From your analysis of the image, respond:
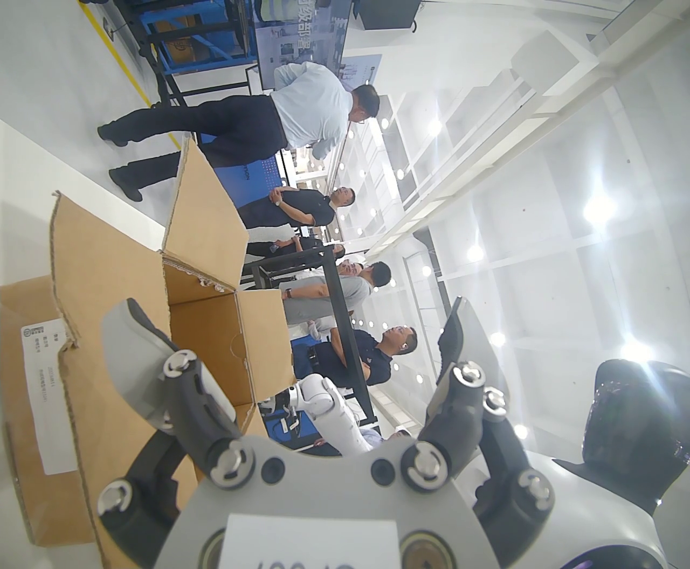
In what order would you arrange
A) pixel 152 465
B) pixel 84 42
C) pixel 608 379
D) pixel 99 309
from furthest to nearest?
1. pixel 84 42
2. pixel 608 379
3. pixel 99 309
4. pixel 152 465

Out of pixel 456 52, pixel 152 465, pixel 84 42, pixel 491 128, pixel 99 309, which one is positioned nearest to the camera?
pixel 152 465

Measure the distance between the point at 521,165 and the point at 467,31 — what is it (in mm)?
2341

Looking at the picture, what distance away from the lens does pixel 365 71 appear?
2.940 metres

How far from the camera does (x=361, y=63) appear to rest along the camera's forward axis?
2.822 meters

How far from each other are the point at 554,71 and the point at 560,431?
5.208 metres

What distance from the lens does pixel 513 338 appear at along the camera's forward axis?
4.463 m

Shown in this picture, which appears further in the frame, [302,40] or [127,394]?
[302,40]

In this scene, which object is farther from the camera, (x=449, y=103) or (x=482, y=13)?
(x=449, y=103)

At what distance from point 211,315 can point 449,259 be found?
19.119 ft

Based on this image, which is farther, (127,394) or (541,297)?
(541,297)

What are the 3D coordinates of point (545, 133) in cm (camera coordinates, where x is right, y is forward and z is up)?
(332.3, 374.6, 240.5)

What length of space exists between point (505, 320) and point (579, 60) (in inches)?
148.05

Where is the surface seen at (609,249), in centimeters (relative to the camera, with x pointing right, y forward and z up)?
(399.5, 341.4, 56.8)

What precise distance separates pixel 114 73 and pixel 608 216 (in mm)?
5649

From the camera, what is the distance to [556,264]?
3884mm

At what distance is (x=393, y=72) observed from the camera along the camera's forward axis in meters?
3.044

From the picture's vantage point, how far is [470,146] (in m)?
4.343

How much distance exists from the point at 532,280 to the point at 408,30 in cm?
396.5

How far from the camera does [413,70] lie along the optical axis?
10.046 ft

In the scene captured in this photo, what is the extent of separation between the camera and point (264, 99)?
4.794ft

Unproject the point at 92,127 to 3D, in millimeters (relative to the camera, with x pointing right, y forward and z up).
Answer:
(-1243, 1245, 845)

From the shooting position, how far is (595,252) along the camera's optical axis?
354.1 centimetres
